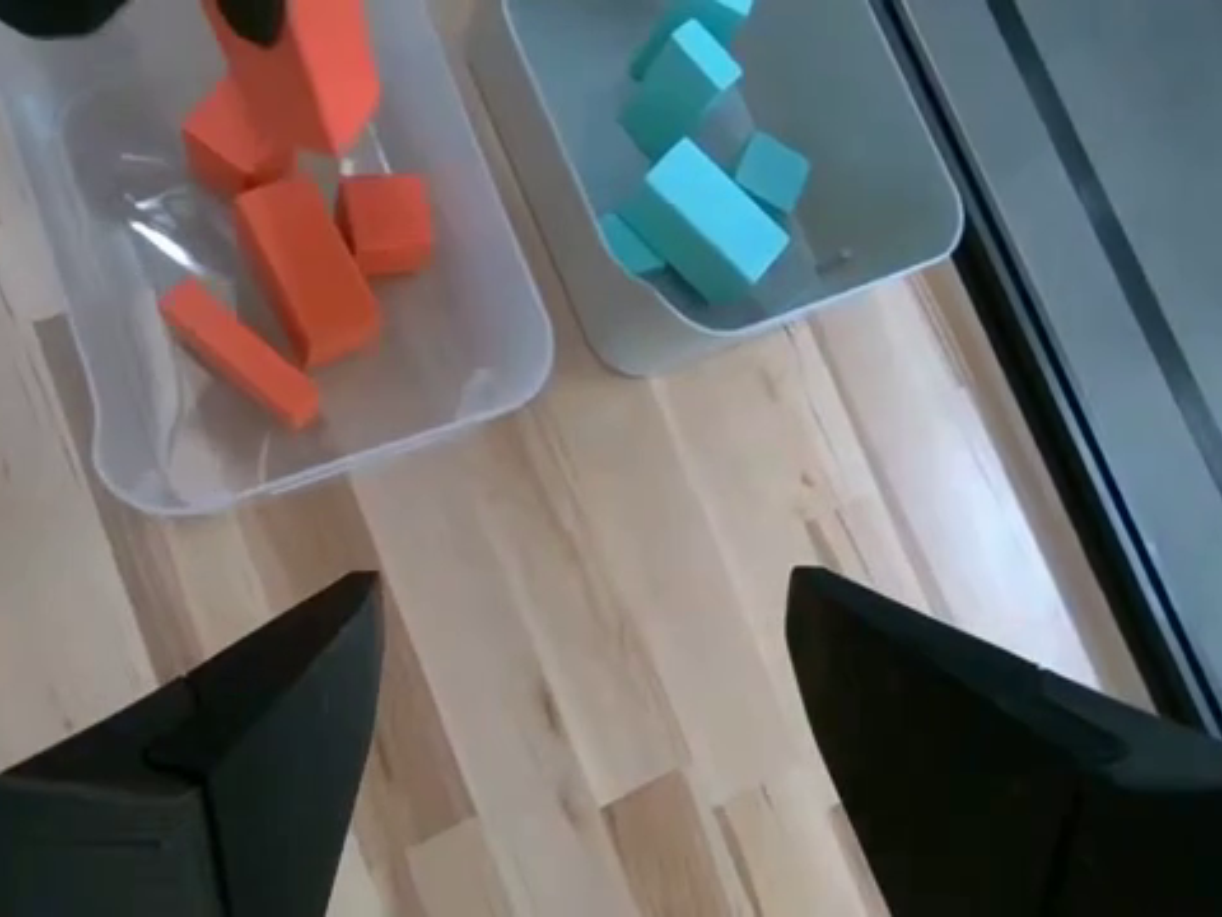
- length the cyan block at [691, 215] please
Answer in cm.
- 6.0 centimeters
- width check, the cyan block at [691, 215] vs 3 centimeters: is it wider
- Yes
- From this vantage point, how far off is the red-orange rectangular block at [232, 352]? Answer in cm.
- 28.6 centimeters
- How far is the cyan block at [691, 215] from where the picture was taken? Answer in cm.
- 32.6 centimeters
